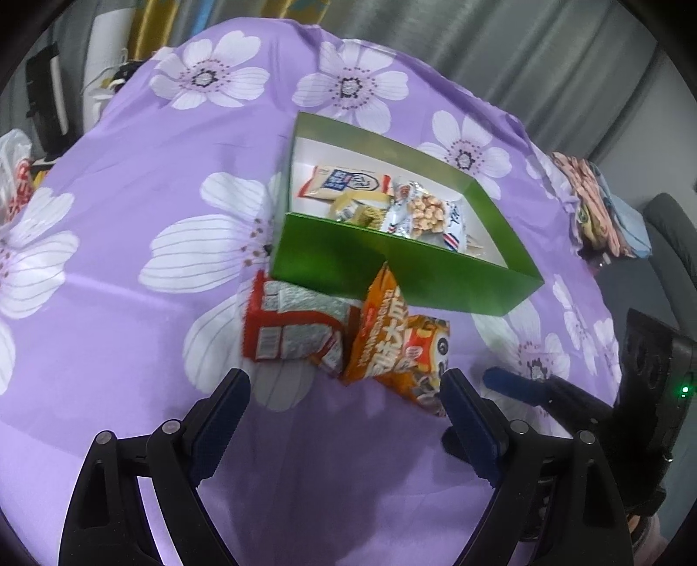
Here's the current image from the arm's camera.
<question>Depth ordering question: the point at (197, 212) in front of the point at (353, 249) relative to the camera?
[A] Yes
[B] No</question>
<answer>B</answer>
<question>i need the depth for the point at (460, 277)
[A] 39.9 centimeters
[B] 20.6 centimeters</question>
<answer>B</answer>
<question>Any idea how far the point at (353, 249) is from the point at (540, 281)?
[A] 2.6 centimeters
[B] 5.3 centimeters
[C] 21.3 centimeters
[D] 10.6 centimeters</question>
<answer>C</answer>
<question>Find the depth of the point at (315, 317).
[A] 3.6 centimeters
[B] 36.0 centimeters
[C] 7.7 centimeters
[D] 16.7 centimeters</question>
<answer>D</answer>
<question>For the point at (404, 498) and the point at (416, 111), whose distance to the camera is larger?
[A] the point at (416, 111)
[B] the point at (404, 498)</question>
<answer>A</answer>
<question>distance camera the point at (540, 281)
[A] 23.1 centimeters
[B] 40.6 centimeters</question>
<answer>A</answer>
